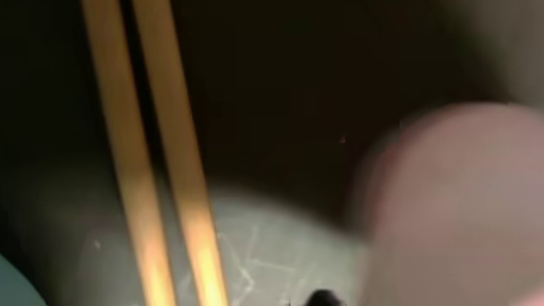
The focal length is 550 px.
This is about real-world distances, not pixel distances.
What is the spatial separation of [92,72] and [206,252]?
4.8 cm

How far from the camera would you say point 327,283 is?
14.6cm

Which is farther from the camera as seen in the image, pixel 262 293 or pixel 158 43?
pixel 262 293

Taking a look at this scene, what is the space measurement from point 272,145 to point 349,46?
3.0 centimetres

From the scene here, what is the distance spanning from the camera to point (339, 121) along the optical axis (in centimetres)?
13.7

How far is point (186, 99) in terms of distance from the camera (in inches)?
4.97

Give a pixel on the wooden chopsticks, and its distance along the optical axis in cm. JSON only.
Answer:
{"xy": [141, 157], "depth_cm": 12.8}

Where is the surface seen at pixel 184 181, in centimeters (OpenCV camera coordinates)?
(-1.9, 0.6, 13.1)

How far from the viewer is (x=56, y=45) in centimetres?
12.3

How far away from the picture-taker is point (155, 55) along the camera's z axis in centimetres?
12.2

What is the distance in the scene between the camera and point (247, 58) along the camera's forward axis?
0.427 ft

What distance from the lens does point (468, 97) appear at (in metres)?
0.142

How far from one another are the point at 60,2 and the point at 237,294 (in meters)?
0.079

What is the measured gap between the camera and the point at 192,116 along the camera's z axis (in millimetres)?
131

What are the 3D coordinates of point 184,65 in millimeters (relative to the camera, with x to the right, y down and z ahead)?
(-19, -20, 128)
